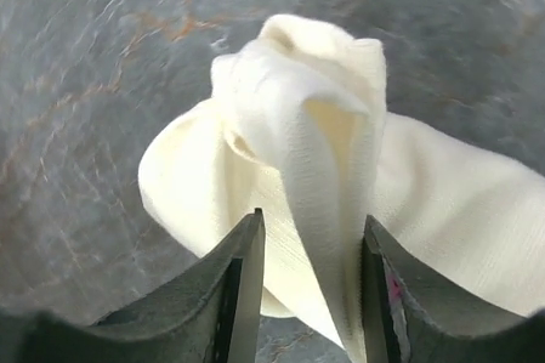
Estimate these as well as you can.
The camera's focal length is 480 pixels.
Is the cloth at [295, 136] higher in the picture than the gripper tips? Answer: yes
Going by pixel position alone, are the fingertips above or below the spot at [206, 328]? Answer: above
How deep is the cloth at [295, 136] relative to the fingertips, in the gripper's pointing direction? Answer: ~0.2 in
